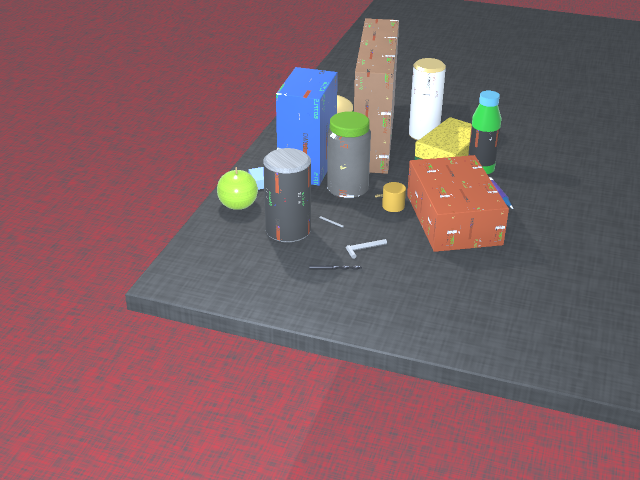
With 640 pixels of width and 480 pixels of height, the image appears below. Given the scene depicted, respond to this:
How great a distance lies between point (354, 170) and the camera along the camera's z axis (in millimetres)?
1348

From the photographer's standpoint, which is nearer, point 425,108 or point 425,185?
point 425,185

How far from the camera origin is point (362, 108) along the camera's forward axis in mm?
1384

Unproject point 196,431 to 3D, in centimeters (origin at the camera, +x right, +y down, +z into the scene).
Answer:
(-26.2, 40.7, 190.0)

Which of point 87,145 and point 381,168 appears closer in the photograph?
point 381,168

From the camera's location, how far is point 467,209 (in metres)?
1.242

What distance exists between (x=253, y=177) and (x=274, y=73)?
2.132m

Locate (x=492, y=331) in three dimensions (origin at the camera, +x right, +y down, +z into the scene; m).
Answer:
(0.217, 0.115, 1.125)

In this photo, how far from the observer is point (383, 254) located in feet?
4.137

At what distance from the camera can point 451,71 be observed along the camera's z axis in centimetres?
177.6

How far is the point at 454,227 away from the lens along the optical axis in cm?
124.8

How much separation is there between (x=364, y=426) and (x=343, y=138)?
81.1cm

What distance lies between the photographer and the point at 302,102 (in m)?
1.339

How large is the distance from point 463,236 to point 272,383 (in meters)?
0.885

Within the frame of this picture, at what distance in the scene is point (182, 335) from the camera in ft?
7.069

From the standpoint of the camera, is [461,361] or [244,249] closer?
[461,361]

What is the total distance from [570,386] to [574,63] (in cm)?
95.8
